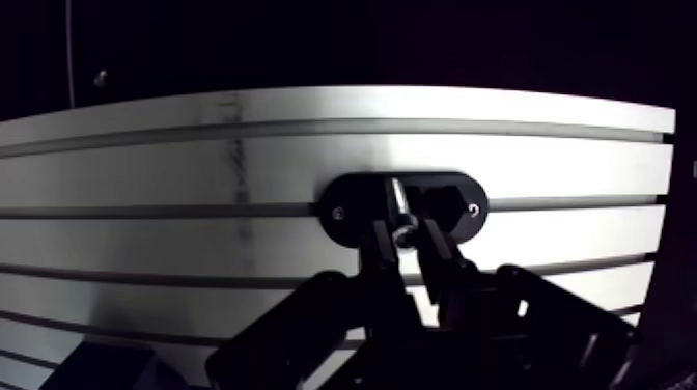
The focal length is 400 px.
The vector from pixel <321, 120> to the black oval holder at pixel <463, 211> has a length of 100 mm.
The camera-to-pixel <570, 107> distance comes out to 227 mm.
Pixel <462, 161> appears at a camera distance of 236 mm.
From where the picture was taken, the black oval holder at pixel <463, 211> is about 223 mm away.
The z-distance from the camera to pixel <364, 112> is 229 mm.
